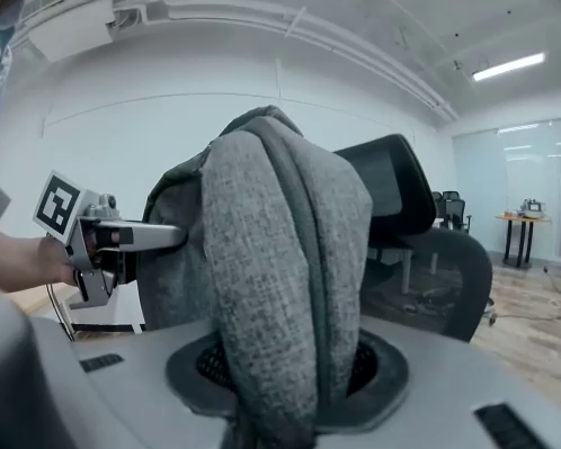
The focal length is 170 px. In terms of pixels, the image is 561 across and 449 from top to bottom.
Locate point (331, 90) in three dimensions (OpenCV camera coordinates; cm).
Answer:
(58.9, -159.6, 167.6)

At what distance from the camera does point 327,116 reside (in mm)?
1671

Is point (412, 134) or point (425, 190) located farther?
point (412, 134)

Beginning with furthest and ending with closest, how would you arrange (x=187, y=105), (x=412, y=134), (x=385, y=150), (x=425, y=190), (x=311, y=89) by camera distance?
(x=412, y=134) → (x=311, y=89) → (x=187, y=105) → (x=385, y=150) → (x=425, y=190)

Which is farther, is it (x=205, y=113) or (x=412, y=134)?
(x=412, y=134)

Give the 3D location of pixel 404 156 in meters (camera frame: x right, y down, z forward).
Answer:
(0.174, -0.096, 0.197)

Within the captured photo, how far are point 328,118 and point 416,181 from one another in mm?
1893

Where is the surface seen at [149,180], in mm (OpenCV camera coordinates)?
(-1090, -366, 1213)

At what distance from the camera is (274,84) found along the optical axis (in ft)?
4.800

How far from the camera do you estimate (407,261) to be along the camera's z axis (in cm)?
21.5

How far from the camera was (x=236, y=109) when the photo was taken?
54.18 inches

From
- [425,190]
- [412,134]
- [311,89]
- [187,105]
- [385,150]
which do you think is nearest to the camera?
[425,190]

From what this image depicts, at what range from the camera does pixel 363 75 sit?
6.006ft

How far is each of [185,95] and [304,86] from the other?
1.219 m

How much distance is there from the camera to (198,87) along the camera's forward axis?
1248 mm

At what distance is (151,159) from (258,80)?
124.7 centimetres

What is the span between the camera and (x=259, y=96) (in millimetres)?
1430

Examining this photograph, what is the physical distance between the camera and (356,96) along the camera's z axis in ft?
5.899

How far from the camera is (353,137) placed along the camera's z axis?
1.791 meters

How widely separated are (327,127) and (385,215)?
71.37 inches

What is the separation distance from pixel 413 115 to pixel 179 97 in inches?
136.62

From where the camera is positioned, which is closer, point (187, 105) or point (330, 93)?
point (187, 105)

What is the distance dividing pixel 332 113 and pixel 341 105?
0.707 ft
